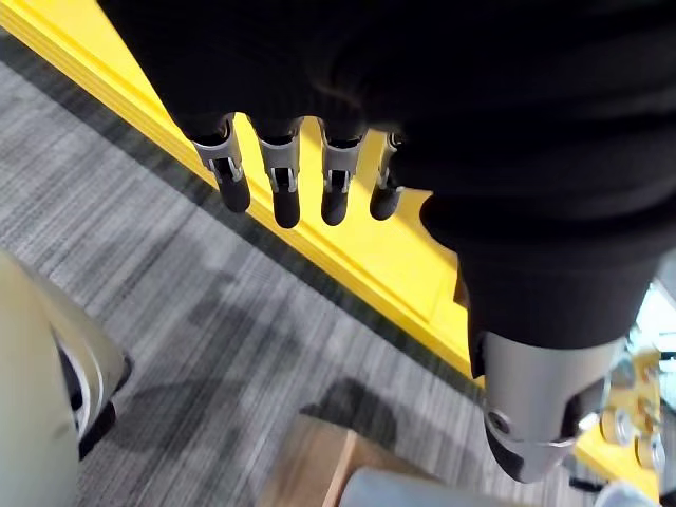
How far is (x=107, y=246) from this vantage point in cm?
49.8

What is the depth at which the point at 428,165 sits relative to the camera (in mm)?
62

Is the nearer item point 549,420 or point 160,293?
point 549,420

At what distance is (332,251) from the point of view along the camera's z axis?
0.462 metres

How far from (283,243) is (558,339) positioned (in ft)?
1.977

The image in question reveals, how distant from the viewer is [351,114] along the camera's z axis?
77 millimetres

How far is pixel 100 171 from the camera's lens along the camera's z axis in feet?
1.694

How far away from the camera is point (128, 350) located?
48.1 centimetres

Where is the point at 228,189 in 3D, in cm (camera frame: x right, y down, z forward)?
(-5.6, -3.5, 15.1)

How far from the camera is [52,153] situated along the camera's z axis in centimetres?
48.9

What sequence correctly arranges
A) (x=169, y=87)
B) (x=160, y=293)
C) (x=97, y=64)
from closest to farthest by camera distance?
1. (x=169, y=87)
2. (x=97, y=64)
3. (x=160, y=293)

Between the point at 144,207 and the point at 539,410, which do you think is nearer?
the point at 539,410

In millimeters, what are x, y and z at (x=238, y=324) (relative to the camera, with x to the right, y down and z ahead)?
(-194, 107, 568)

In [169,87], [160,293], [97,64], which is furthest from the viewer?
[160,293]

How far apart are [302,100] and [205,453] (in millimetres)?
575

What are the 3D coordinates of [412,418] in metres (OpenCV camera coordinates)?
(0.144, 0.339, 0.703)

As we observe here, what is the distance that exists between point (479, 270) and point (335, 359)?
60.4cm

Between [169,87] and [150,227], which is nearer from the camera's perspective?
[169,87]

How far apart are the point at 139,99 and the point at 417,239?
1.434 ft

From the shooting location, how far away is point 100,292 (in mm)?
481

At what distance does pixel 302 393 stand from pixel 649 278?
0.601m

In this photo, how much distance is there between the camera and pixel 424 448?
700 mm

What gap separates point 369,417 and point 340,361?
12.8cm
